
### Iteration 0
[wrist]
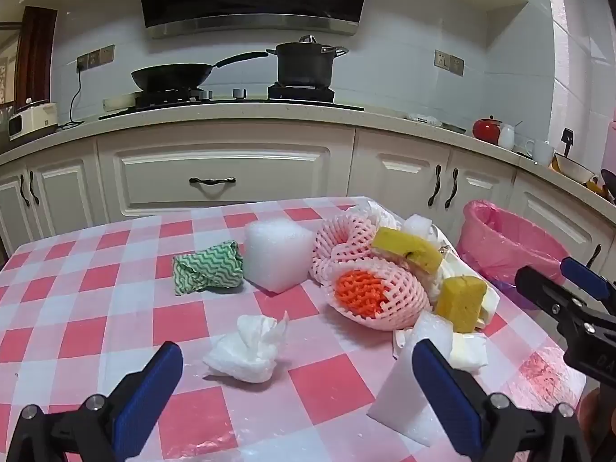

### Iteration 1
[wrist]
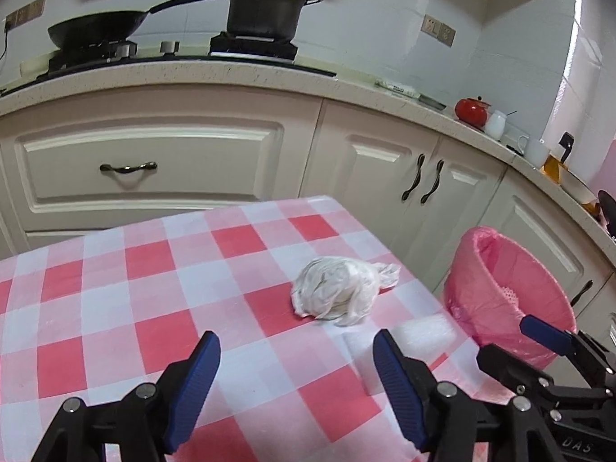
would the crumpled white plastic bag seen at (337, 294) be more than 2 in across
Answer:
Yes
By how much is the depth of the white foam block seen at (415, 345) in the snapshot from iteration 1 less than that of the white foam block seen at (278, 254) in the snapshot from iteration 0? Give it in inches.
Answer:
4.0

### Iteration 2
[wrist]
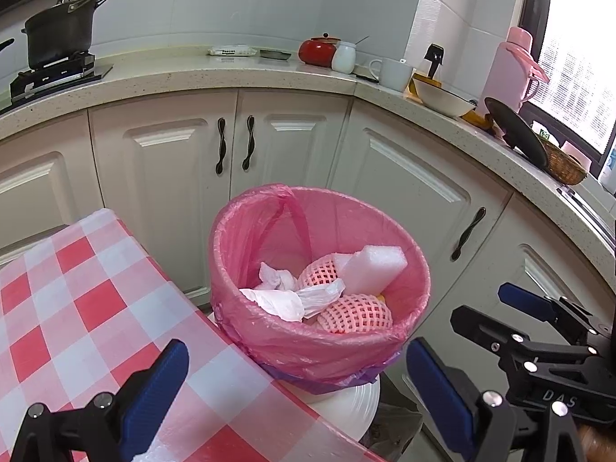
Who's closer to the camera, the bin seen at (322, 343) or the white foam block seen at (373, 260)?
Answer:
bin
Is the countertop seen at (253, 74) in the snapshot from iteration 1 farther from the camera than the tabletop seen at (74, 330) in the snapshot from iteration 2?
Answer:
Yes
